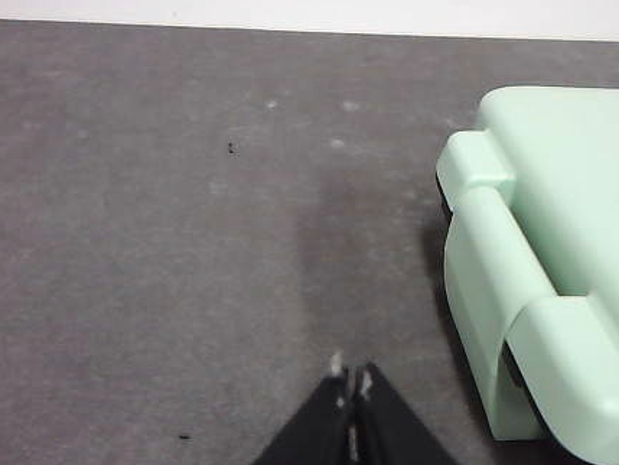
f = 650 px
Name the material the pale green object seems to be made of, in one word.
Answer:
Plastic
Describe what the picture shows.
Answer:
A pale green, rounded case-like object sits at the right edge of a worn dark grey surface, with the dark tips of a gripper visible at the bottom.
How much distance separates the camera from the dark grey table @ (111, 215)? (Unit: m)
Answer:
About 0.378 meters
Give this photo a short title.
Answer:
Pale green case on grey surface
